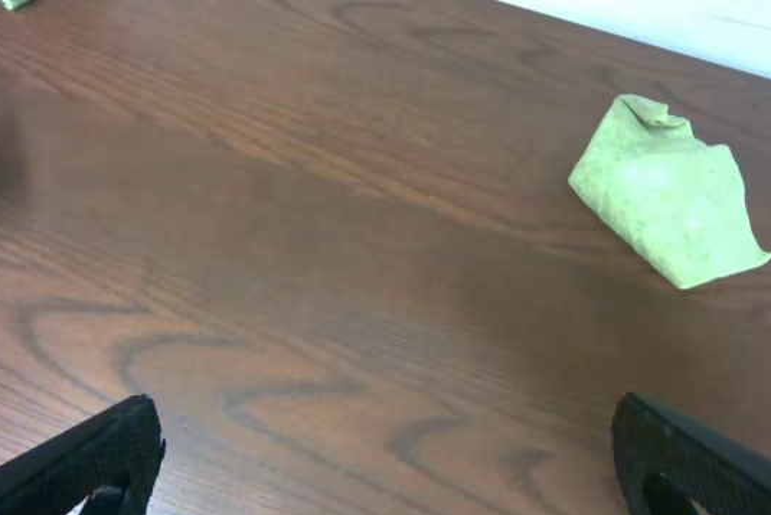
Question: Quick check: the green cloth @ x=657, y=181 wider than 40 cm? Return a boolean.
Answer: False

